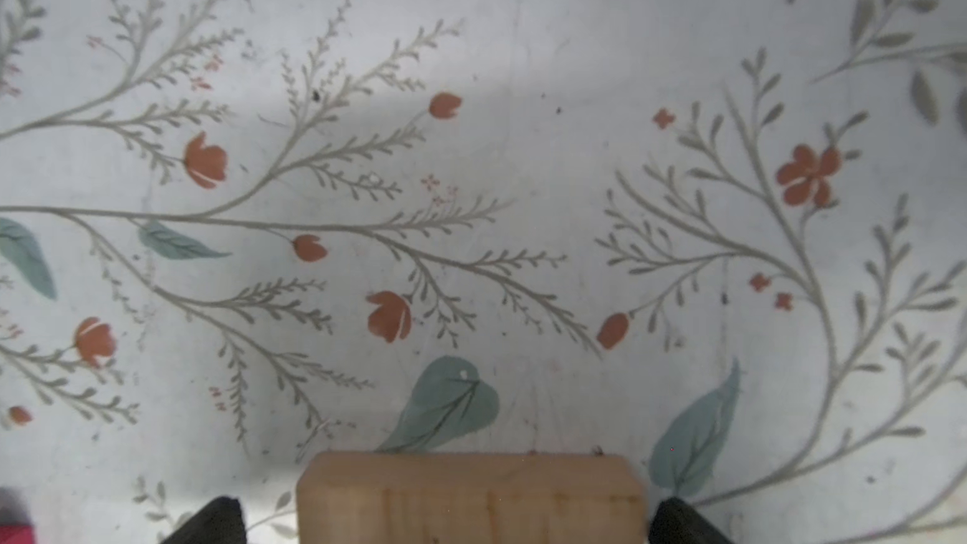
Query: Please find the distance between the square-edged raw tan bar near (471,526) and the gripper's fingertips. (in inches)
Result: Around 0.3 inches
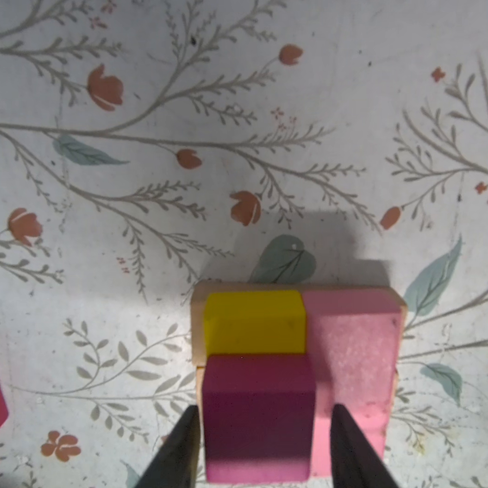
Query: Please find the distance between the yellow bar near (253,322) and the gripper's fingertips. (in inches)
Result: Around 1.2 inches
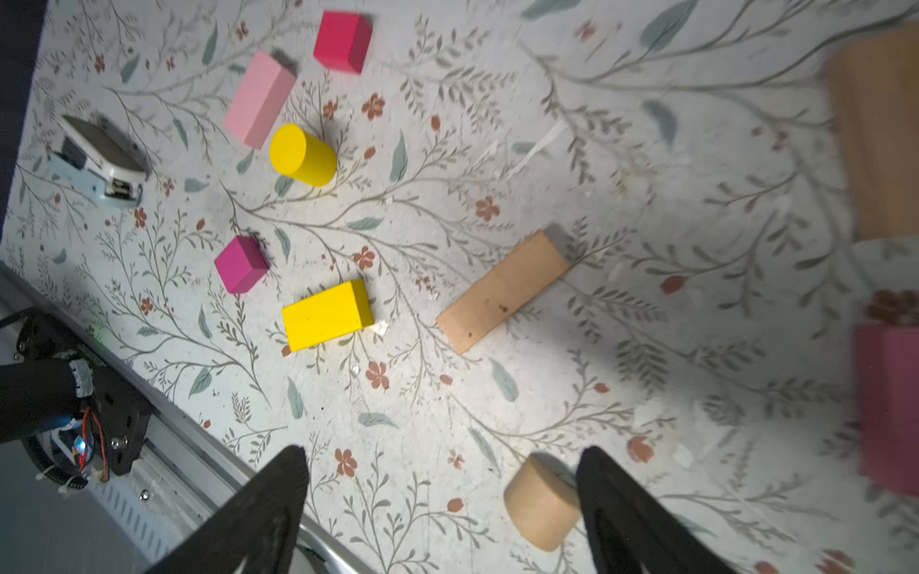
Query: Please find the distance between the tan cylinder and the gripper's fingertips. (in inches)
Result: Around 4.1 inches
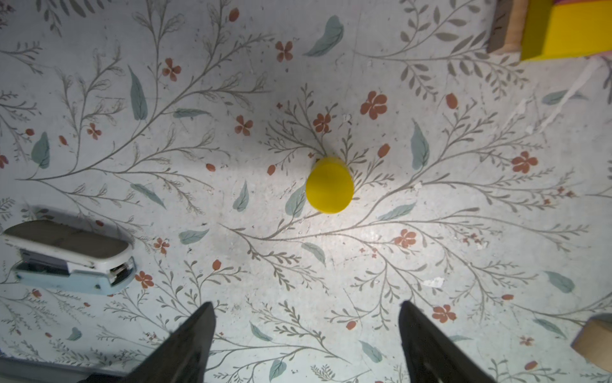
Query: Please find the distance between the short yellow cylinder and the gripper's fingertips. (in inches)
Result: Around 2.7 inches
